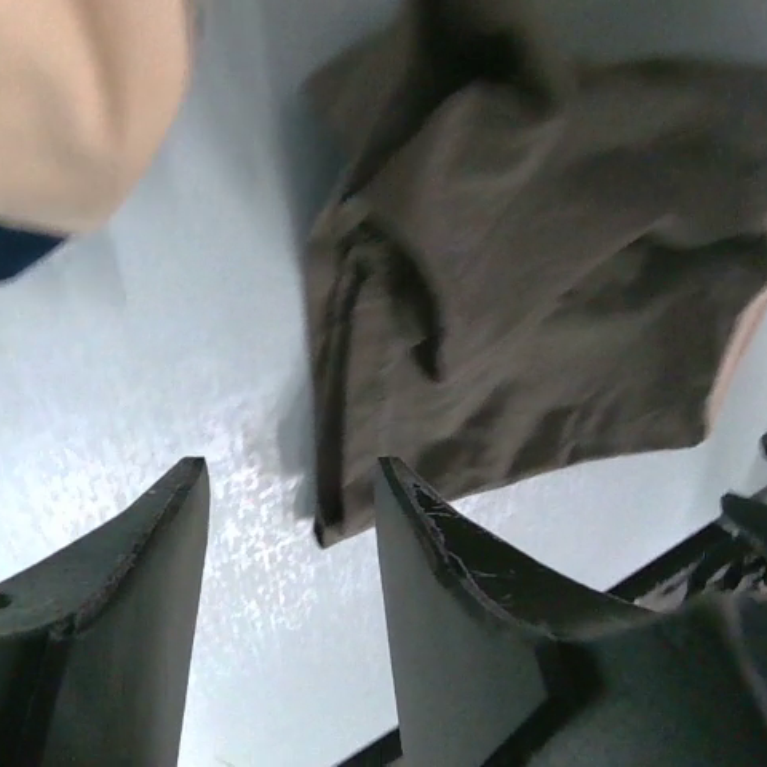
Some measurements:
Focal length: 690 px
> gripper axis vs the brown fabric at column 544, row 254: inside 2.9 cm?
No.
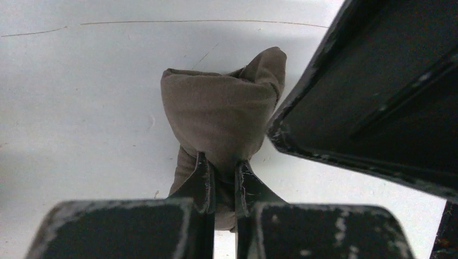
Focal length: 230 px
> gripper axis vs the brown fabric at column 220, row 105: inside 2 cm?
No.
